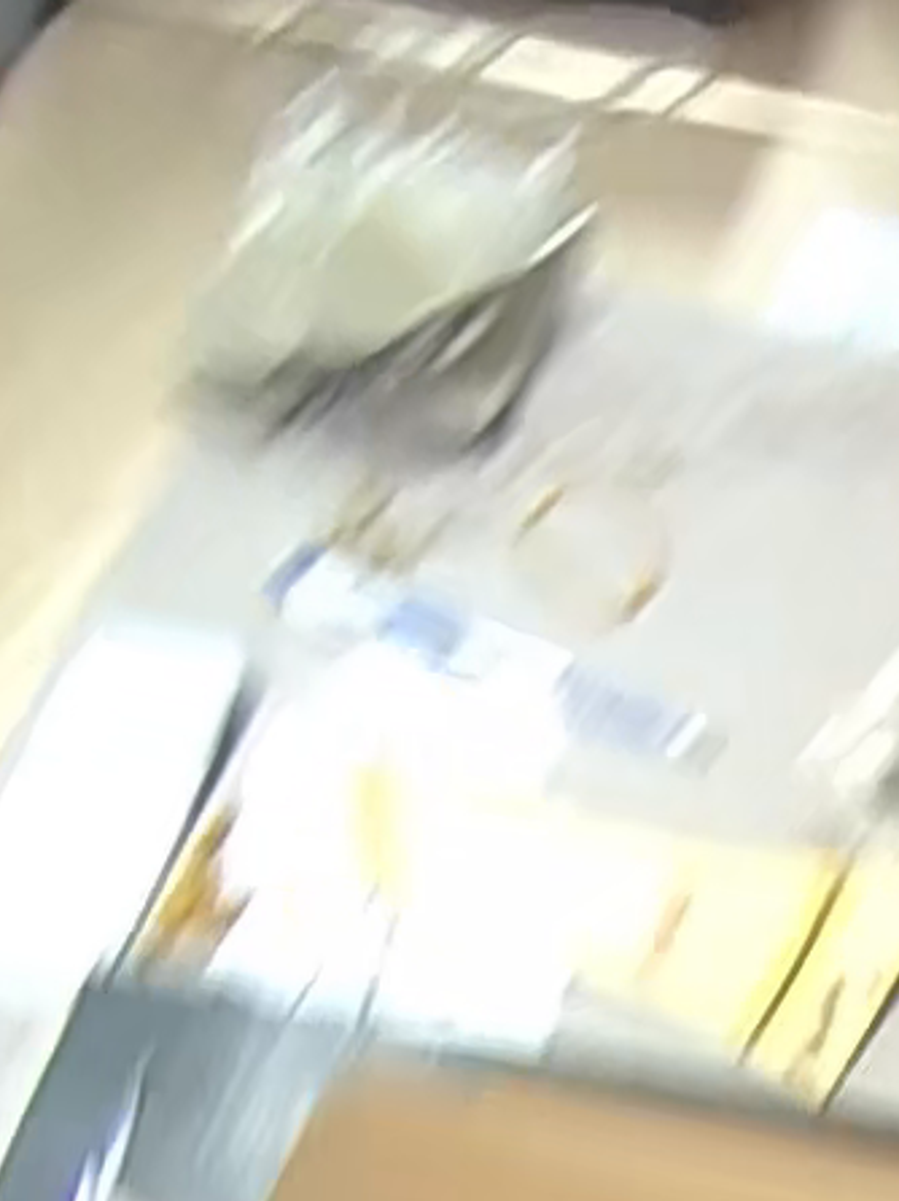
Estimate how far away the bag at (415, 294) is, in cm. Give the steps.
Edge pixels: (448, 118), (348, 452)
Physical size ≈ 11.0 cm
Size in the image = sqrt((448 - 348)^2 + (452 - 118)^2) = 349 px
Focal length ≈ 1670 px
Depth = focal length * physical size / size in the image = 1670 * 11.0 / 349 = 52.6 cm
